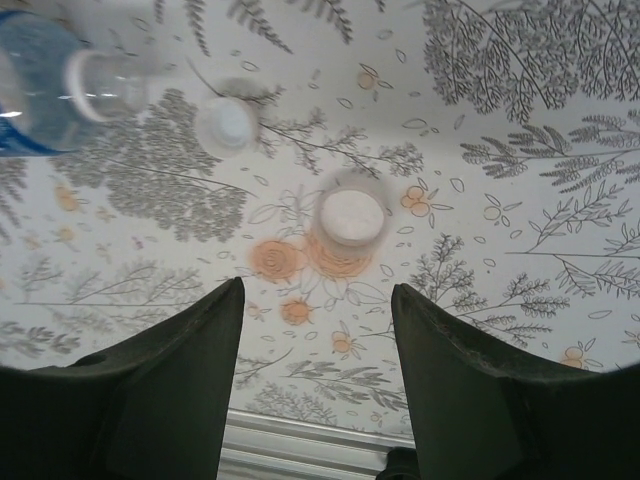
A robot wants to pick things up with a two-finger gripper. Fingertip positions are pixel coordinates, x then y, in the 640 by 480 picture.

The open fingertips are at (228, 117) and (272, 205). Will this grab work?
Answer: No

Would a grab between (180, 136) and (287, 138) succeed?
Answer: Yes

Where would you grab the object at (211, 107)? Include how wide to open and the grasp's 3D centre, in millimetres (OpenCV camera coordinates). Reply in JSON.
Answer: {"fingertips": [[208, 76], [251, 171]], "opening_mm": 52, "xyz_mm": [-48, -60, 208]}

